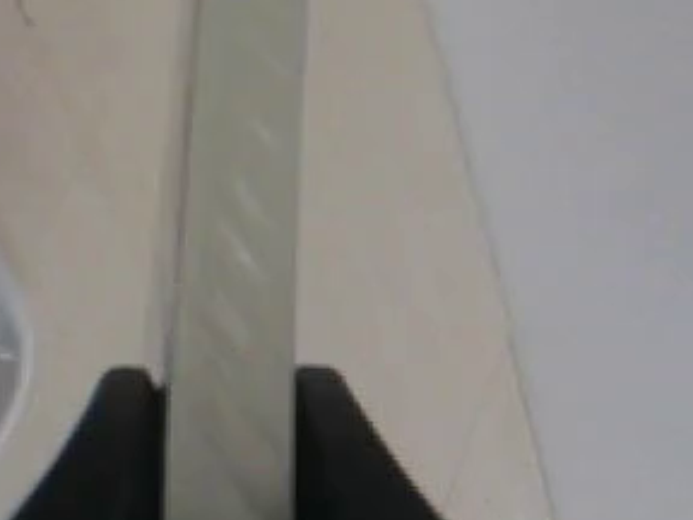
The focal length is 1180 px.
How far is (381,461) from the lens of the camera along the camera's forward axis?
0.328 ft

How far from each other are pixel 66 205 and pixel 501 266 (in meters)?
0.437

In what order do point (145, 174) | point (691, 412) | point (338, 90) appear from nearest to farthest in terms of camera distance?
point (145, 174), point (338, 90), point (691, 412)

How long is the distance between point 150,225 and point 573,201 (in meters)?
0.336

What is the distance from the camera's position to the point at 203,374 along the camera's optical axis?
0.101 metres

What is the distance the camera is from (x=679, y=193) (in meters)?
0.657

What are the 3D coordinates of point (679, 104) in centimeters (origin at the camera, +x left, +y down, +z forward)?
(-16.4, -7.8, 60.5)

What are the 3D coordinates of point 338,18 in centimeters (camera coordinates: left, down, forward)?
(0.3, -11.1, 53.8)

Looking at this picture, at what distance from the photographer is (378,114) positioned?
591 millimetres

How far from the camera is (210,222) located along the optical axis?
105mm

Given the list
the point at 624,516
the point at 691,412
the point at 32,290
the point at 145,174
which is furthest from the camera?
the point at 624,516

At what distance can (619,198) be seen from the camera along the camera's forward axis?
67.7 cm

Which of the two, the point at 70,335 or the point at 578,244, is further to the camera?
the point at 578,244

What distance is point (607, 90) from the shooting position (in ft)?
2.021

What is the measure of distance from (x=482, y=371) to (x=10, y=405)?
45.7 centimetres

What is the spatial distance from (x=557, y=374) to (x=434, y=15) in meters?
0.316

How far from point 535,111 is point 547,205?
7.7 cm

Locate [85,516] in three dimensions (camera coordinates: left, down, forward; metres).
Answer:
(0.019, 0.019, 0.088)

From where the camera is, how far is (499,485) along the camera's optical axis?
0.842 meters

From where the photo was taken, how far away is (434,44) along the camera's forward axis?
2.100 ft

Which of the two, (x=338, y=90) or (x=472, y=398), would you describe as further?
(x=472, y=398)

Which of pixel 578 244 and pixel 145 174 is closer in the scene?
pixel 145 174

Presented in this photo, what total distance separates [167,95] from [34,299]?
0.310 ft
